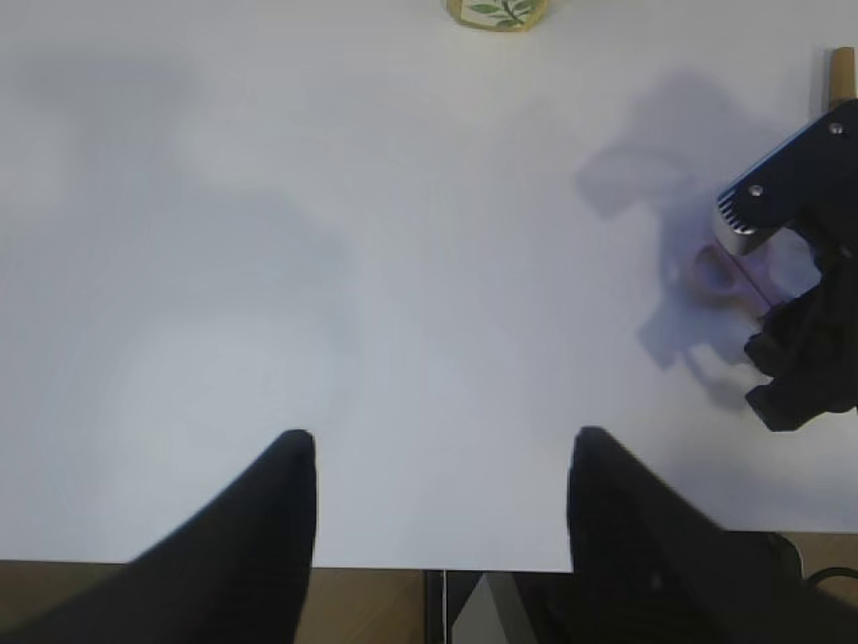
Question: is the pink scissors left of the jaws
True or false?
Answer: False.

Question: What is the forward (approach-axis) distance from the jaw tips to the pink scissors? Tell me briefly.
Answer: 26.2 cm ahead.

